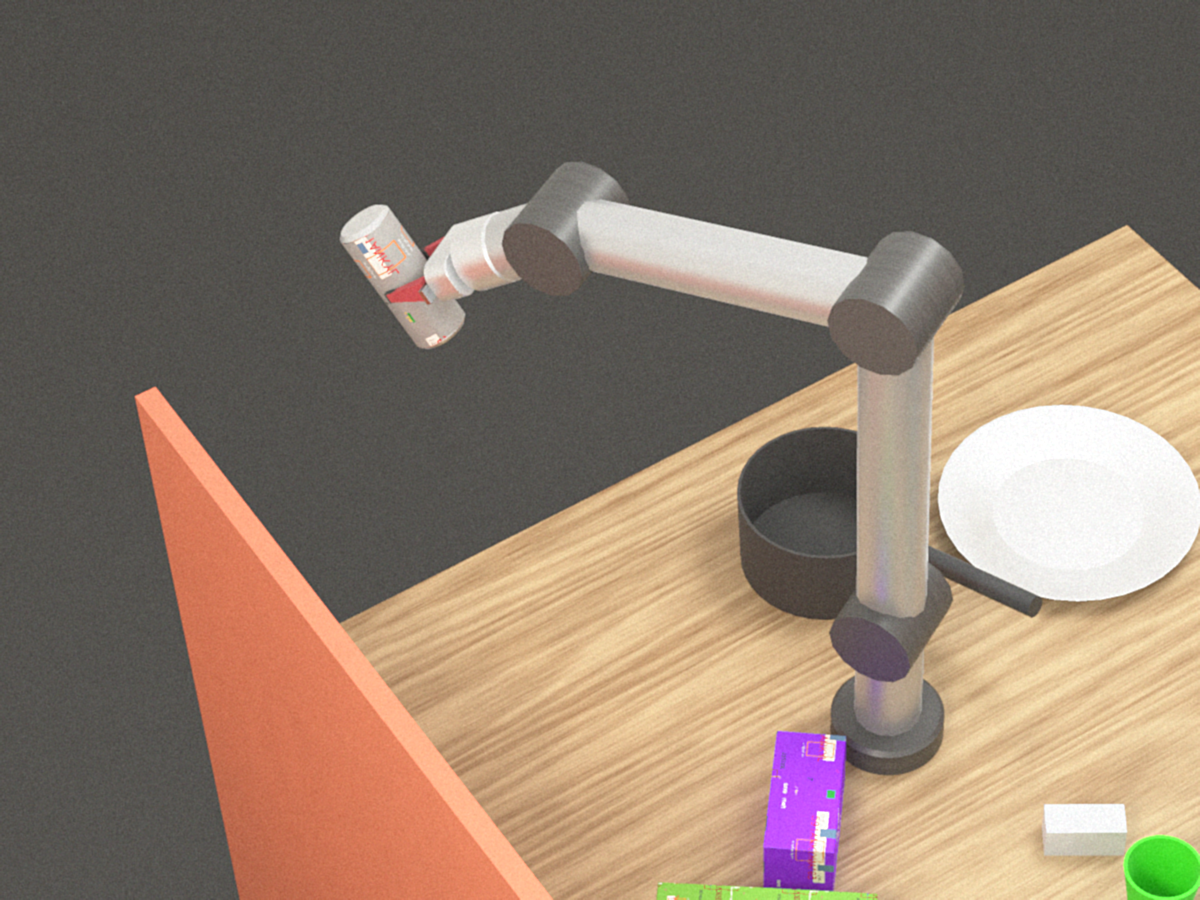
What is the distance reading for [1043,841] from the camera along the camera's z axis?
3.011m

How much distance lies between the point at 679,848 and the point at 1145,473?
642 millimetres

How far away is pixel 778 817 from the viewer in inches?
116.52

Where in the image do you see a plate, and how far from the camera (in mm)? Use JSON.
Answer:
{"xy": [1070, 502], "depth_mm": 3286}

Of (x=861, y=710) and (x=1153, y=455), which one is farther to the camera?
(x=1153, y=455)

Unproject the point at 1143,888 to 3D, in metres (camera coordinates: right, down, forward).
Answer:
(0.486, 0.392, 2.960)

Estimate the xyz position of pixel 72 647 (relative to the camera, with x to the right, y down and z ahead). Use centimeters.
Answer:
(-64.4, 24.1, 404.0)

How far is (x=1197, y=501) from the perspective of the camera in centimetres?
325.6

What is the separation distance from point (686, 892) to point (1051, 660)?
0.471 meters

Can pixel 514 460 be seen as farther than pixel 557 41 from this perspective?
No

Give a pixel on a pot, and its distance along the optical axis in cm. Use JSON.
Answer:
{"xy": [820, 528], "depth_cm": 327.6}

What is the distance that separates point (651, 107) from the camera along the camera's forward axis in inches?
183.60

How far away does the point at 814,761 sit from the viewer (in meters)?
3.000

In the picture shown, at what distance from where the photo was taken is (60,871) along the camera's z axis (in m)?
3.816

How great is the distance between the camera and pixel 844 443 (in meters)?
3.252

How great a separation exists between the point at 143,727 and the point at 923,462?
1447mm

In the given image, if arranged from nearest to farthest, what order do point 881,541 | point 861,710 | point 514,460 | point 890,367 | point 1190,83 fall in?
point 890,367
point 881,541
point 861,710
point 514,460
point 1190,83

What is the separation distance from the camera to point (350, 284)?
175.10 inches

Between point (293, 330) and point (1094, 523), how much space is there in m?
1.457
